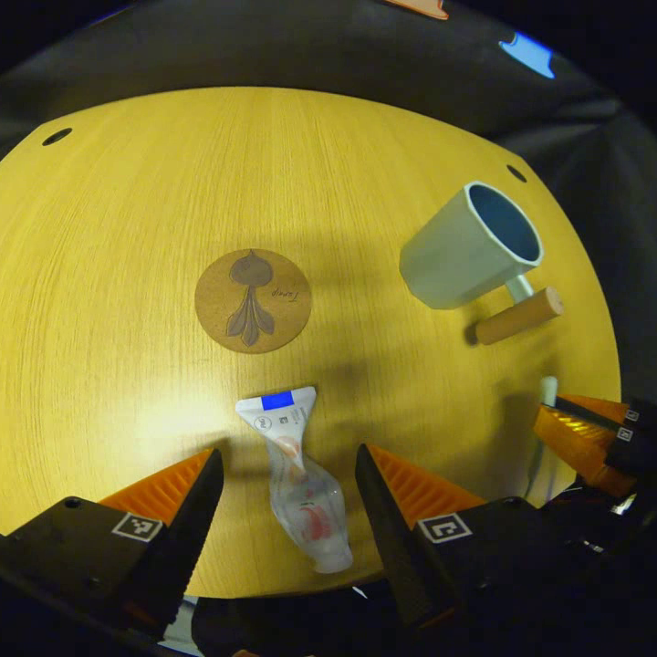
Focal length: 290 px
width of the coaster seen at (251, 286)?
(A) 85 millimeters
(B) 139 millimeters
(A) 85 millimeters
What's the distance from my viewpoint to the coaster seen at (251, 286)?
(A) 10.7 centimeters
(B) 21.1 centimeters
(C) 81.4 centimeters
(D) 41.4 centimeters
(B) 21.1 centimeters
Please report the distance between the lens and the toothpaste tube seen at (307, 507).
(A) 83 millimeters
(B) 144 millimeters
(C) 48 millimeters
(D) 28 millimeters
(B) 144 millimeters
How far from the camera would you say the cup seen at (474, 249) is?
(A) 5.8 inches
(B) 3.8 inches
(A) 5.8 inches
